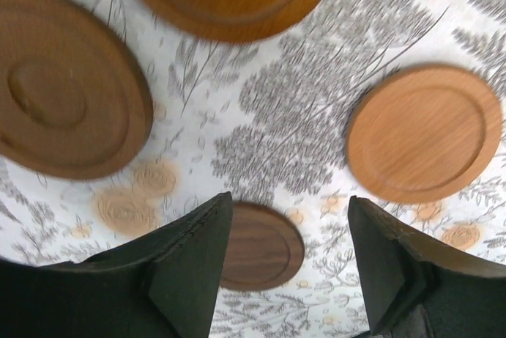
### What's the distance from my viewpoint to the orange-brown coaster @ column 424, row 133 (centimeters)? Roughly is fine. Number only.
18

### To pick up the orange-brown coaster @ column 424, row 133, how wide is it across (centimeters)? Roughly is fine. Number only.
9

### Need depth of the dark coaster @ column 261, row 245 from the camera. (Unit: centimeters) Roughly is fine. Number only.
23

